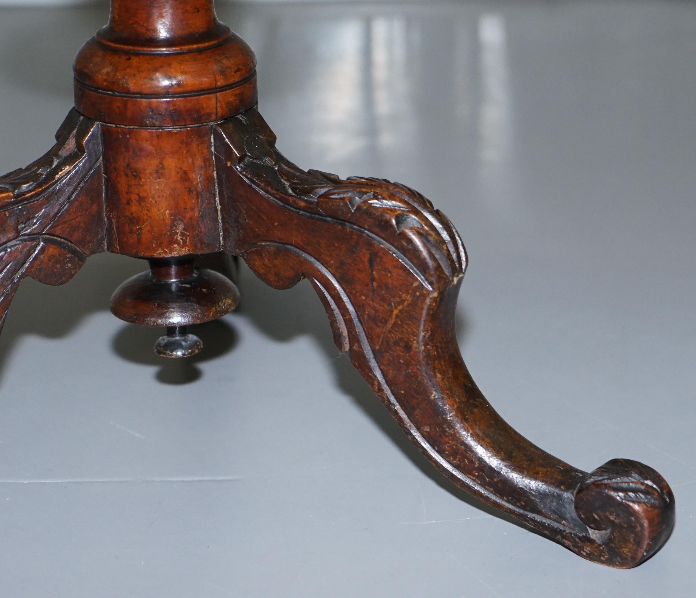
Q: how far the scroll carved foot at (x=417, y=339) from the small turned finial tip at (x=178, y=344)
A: about 183 millimeters
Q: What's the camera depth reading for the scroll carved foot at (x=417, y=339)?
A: about 1019 millimeters
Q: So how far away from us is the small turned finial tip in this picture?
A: about 1118 millimeters
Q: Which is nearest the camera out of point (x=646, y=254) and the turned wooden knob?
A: the turned wooden knob
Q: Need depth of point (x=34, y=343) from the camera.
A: about 1289 millimeters
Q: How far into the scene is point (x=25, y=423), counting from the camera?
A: about 1171 millimeters
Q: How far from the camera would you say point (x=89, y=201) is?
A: about 1074 millimeters
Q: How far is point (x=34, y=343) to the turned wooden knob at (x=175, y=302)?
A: about 219 millimeters
